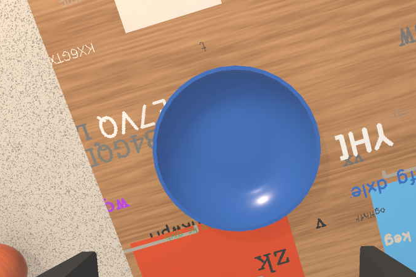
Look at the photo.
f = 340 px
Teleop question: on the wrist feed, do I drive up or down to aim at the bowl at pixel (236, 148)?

up

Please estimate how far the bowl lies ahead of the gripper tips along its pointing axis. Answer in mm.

169mm

